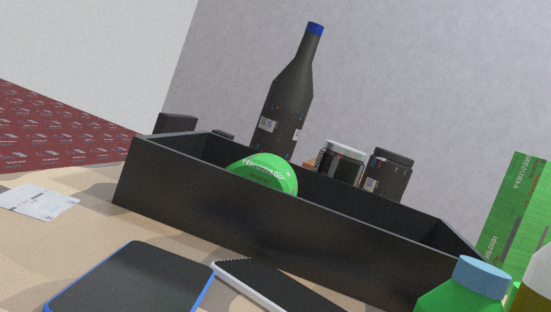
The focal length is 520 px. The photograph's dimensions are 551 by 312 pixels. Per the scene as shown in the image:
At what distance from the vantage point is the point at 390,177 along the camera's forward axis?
0.978 metres

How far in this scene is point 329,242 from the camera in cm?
52.4

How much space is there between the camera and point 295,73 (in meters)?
0.867

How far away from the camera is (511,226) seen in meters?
0.788

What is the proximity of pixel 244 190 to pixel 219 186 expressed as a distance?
0.084ft

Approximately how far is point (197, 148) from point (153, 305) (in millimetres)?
463

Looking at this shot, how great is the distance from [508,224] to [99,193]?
0.593 metres

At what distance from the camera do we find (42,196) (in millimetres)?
489

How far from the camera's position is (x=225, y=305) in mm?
401

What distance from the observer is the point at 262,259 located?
53.3 centimetres

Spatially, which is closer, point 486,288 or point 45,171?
point 486,288

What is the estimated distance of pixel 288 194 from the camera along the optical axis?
52.7 cm

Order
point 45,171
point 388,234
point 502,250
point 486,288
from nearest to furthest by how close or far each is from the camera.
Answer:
point 486,288
point 388,234
point 45,171
point 502,250

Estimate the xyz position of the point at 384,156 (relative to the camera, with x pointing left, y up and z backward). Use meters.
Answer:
(-0.205, -0.002, -0.986)

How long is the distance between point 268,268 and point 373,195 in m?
0.351

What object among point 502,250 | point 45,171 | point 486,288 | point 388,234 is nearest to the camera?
point 486,288

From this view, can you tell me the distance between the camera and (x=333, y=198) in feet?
2.661

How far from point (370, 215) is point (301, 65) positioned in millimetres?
272

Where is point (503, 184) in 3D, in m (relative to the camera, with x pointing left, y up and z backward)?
(-0.357, -0.044, -0.820)

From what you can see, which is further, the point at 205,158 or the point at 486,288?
the point at 205,158

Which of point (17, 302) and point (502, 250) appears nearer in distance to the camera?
point (17, 302)

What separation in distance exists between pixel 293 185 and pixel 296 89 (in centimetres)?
27.6

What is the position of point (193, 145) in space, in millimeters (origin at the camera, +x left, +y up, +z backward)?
(119, 15, -759)
